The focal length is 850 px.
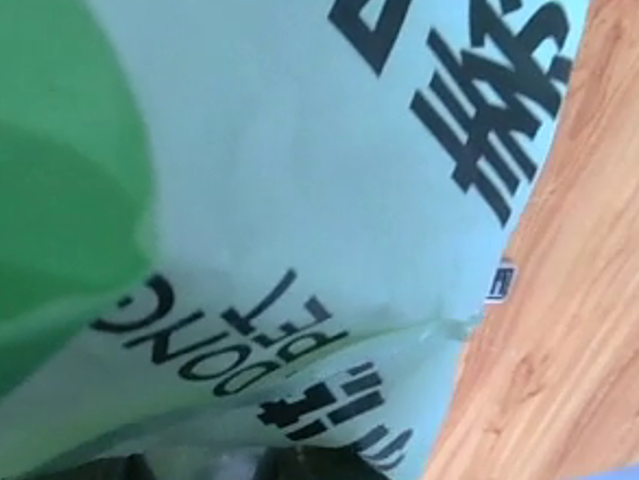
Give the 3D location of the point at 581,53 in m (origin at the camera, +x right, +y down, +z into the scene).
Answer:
(0.099, -0.070, 0.333)

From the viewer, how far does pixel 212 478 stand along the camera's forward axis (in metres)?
0.093

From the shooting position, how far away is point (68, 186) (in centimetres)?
7.3

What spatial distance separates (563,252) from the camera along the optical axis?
42.6cm

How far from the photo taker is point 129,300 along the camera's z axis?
0.256ft

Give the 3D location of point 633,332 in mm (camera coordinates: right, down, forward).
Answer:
(184, 55, 513)

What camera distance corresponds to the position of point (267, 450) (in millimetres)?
100

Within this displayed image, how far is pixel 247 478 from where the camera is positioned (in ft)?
0.309

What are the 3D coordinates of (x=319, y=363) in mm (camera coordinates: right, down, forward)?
(0, 13, 92)

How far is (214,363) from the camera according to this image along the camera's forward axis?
0.087 m

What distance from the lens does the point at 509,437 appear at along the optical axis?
560mm

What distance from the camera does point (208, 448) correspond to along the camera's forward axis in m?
0.097
